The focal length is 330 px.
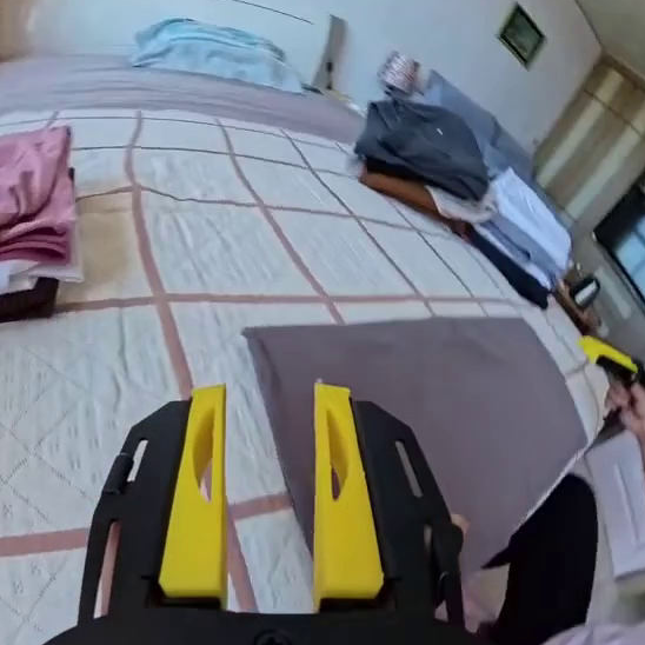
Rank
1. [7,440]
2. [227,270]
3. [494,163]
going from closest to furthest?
1. [7,440]
2. [227,270]
3. [494,163]

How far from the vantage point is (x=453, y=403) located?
0.389m

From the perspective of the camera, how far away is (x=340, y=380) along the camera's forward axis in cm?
32.2

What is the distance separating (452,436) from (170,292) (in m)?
0.343

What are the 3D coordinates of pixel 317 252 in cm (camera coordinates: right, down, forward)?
(-0.6, -10.1, 48.2)

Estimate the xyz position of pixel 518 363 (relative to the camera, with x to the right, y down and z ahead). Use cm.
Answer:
(36.1, 5.7, 55.7)

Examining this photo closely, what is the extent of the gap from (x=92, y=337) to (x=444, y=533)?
0.289 meters

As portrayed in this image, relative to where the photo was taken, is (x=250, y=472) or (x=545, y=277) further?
(x=545, y=277)

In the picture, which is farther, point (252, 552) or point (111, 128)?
point (111, 128)

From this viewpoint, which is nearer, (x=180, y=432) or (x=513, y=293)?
(x=180, y=432)

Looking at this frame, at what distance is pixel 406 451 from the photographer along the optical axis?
0.092m

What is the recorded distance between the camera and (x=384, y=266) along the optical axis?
0.548 metres

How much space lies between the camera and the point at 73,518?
14.3cm

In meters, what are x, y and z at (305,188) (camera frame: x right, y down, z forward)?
(-0.026, -0.262, 0.633)

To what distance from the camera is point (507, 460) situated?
0.390m

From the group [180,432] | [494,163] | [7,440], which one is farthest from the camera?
[494,163]

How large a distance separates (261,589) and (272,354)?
204 mm

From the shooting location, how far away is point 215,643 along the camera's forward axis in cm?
3.4

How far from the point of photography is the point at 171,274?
0.329 metres

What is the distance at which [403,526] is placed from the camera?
6.8 centimetres

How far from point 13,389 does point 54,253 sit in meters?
0.119

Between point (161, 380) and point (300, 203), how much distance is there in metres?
0.433
